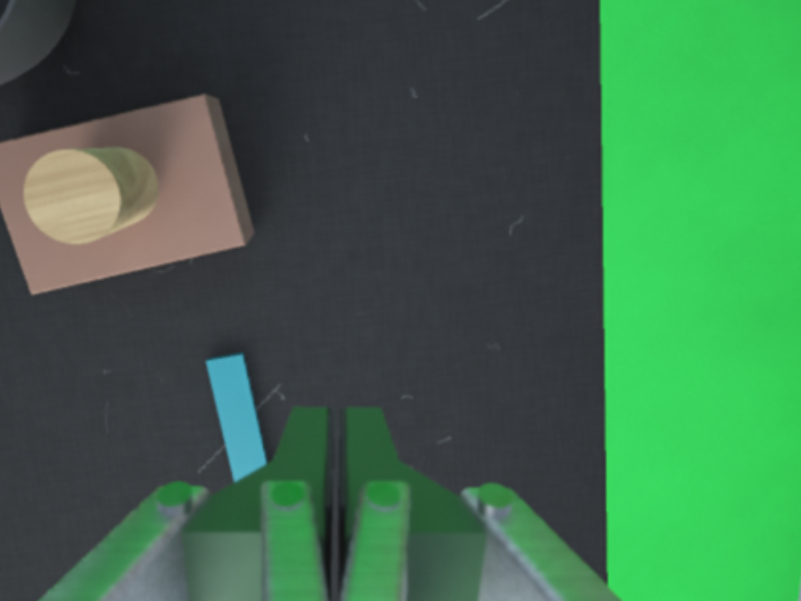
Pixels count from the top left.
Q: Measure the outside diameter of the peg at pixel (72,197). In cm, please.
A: 2.6
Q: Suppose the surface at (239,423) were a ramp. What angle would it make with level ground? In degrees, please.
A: 0
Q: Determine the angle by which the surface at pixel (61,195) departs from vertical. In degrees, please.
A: 90
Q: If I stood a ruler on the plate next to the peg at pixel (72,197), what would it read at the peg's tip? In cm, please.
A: 3.7
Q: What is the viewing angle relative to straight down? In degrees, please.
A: 18
